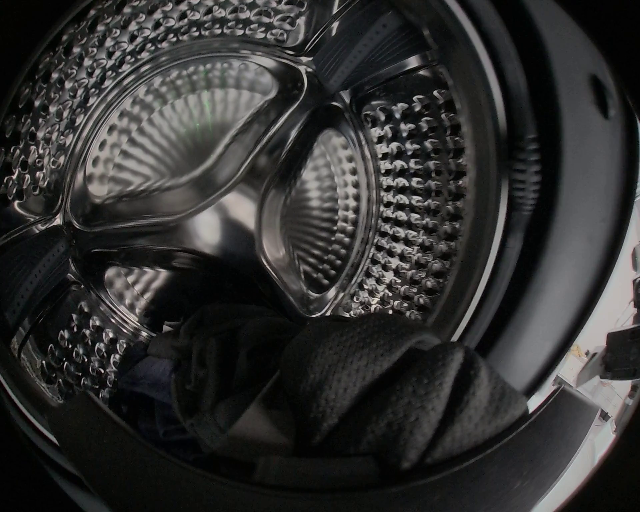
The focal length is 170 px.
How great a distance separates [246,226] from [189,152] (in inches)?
4.36

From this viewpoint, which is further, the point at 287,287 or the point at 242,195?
the point at 287,287

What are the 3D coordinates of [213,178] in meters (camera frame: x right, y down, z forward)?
(-0.113, -0.082, 0.159)

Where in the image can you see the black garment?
(374, 387)

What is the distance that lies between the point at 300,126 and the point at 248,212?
5.29 inches

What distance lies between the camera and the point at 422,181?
21.3 centimetres

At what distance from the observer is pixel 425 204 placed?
0.222 meters

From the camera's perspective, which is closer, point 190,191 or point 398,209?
point 190,191

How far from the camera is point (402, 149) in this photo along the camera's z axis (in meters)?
0.212

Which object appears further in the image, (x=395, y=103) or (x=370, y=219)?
(x=370, y=219)

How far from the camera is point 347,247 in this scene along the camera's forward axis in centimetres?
34.7

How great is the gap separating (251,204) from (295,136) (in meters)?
0.108

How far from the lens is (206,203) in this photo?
0.527 feet

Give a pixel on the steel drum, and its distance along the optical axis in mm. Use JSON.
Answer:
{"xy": [200, 134], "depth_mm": 149}

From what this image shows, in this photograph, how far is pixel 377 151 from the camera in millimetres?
250

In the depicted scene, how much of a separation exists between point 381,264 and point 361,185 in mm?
152

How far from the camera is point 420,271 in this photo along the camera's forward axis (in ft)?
0.786

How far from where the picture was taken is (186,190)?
0.493 ft

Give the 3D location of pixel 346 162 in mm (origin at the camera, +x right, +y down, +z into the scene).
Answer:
(49, -166, 282)
